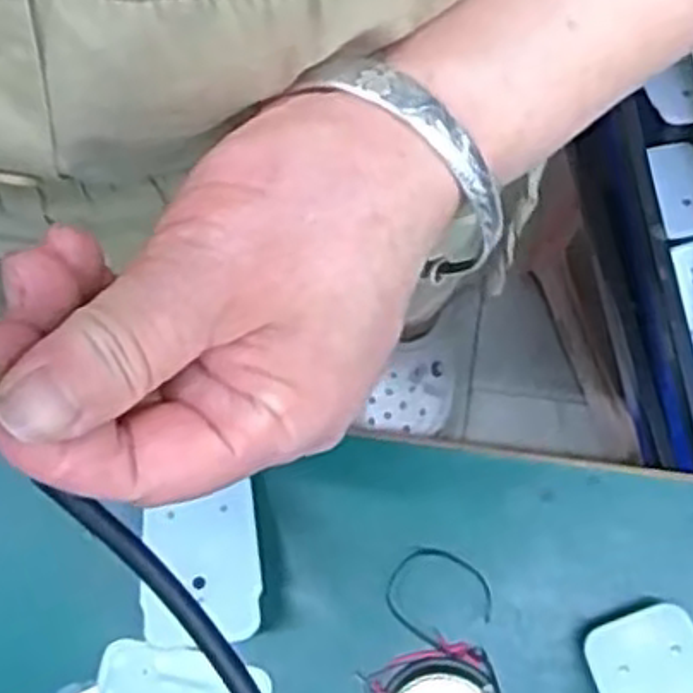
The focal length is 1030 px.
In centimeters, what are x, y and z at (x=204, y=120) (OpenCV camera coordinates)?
(-3.2, -5.1, 23.8)

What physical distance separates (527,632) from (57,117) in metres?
0.277

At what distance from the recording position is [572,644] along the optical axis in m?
0.408

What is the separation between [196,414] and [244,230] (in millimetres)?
39

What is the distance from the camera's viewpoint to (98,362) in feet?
0.664

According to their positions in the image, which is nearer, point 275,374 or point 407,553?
point 275,374

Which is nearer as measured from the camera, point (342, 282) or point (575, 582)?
point (342, 282)

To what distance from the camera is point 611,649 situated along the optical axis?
0.382 metres

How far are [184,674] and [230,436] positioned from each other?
0.246 meters

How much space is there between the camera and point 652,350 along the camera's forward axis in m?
0.624

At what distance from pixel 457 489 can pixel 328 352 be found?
226 millimetres

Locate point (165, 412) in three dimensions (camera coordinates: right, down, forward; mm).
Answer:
(-37, 14, 213)

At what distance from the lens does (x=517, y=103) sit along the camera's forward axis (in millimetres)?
223

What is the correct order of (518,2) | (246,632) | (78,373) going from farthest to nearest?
(246,632) > (518,2) > (78,373)

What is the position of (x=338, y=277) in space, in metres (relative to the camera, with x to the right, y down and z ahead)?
(-0.002, -0.014, 0.209)

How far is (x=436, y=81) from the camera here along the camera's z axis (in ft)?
0.726

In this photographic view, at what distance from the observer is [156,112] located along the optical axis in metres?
0.230

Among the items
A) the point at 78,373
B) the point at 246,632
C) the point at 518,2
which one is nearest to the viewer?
the point at 78,373

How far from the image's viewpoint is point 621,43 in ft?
0.767

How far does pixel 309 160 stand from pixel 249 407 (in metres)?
0.051

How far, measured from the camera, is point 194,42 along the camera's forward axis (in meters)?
0.210

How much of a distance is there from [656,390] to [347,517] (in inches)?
10.91

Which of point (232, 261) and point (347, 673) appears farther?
point (347, 673)
